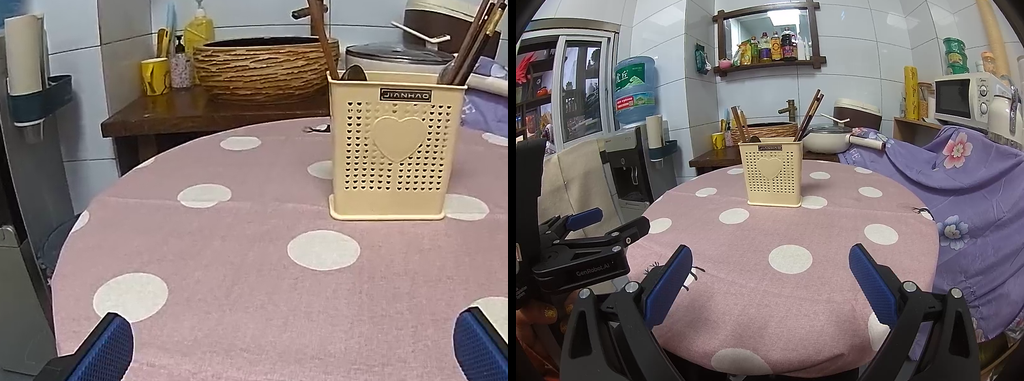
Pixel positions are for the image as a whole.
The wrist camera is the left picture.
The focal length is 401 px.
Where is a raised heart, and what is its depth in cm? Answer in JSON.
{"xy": [395, 145], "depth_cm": 40.1}
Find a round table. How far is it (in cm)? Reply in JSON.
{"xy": [426, 281], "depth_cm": 34.2}
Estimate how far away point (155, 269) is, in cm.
36.3
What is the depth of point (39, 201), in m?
0.848
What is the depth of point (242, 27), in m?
1.222
